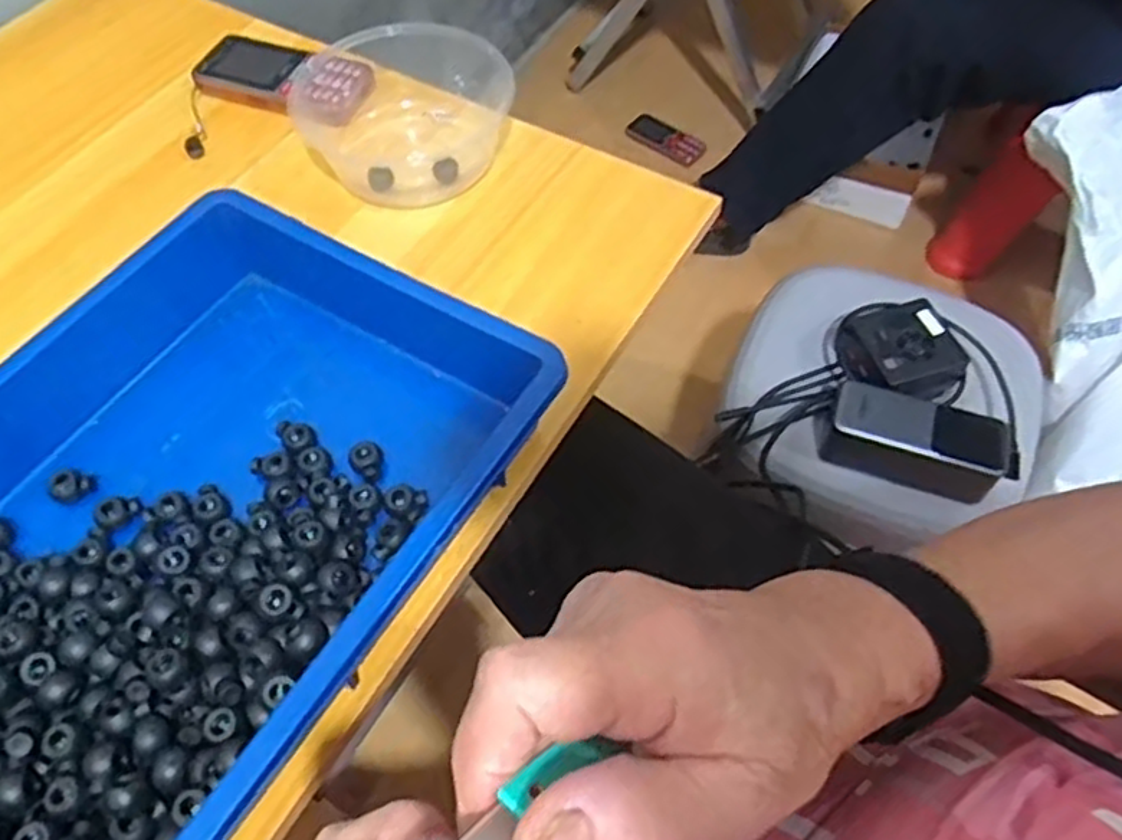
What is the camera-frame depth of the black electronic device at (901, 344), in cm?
71.4
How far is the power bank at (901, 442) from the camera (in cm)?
65.4
